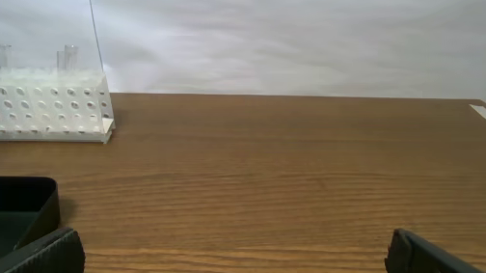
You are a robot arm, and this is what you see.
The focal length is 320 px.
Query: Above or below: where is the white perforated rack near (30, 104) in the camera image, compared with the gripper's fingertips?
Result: Above
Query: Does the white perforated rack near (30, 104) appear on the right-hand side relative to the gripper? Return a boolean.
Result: False
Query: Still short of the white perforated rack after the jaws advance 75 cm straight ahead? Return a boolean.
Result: False
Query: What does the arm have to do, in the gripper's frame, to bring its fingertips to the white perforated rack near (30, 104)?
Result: Left: 28.5 cm / down: 7.4 cm / forward: 32.9 cm
